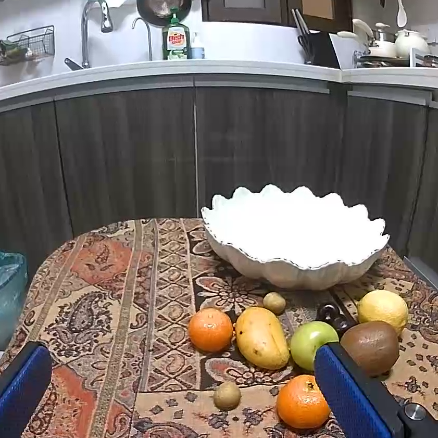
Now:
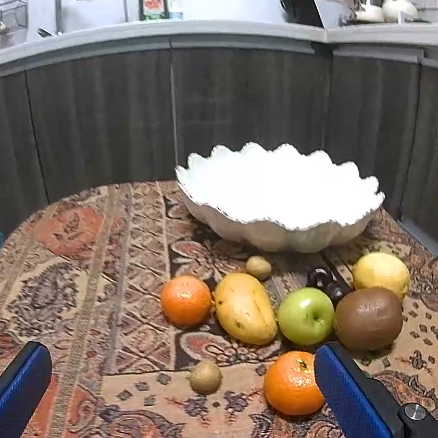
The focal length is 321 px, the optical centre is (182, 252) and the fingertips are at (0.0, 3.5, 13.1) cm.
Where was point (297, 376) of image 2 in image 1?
[305, 395]
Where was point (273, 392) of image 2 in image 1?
[285, 409]
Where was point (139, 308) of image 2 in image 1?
[168, 336]
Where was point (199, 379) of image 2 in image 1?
[221, 398]
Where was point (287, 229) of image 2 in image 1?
[300, 269]
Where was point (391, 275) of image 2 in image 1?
[392, 311]
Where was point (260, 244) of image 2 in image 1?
[276, 282]
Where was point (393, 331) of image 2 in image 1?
[391, 359]
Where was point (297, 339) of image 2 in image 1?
[306, 366]
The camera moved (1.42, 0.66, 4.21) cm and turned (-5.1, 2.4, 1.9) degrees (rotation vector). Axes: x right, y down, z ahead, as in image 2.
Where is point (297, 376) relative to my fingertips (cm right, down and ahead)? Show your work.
Same point in image 1: (305, 395)
Lens distortion: too large to triangulate
Depth by eye ~ 18.9 cm
Right of the camera ~ 7.5 cm
Down from the camera ~ 8.1 cm
From the fingertips = (right, down, depth) - fingertips = (7.5, 8.1, 18.9) - (0.0, 3.5, 13.1) = (7.5, 4.6, 5.8) cm
Is that point where the fingertips would close? no
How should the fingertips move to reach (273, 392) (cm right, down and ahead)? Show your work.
Same point in image 1: (285, 409)
Lens distortion: too large to triangulate
Depth by eye ~ 19.4 cm
Right of the camera ~ 6.1 cm
Down from the camera ~ 9.3 cm
From the fingertips = (right, down, depth) - fingertips = (6.1, 9.3, 19.4) - (0.0, 3.5, 13.1) = (6.1, 5.8, 6.3) cm
Is that point where the fingertips would close? no
